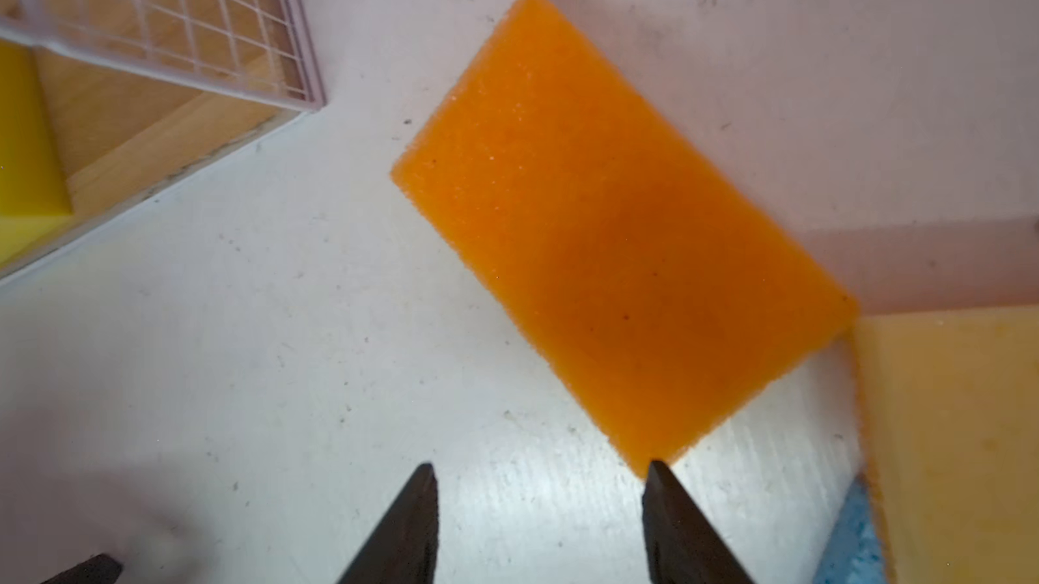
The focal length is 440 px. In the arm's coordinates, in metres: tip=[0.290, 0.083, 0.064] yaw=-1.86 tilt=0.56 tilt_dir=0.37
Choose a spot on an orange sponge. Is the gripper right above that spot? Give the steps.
Orange sponge: pixel (651, 282)
Spot straight below the gripper: (572, 416)
Error right in the image ≈ 0.022 m
Error up in the image ≈ 0.038 m
Image right, in the arm's axes = (cos(yaw), sin(yaw)) = (cos(-1.86), sin(-1.86)) = (-0.285, -0.958)
Image up, in the arm's axes = (-sin(yaw), cos(yaw)) = (0.958, -0.285)
Move = error right × image right + error up × image up = 0.022 × (-0.285, -0.958) + 0.038 × (0.958, -0.285) = (0.030, -0.032) m
Goal = tip + move = (0.290, 0.083) + (0.030, -0.032) = (0.320, 0.051) m
Length of the move = √(0.030² + (-0.032)²) = 0.044 m
Lined up (within 0.02 m)? 0.044 ≥ 0.02, so no
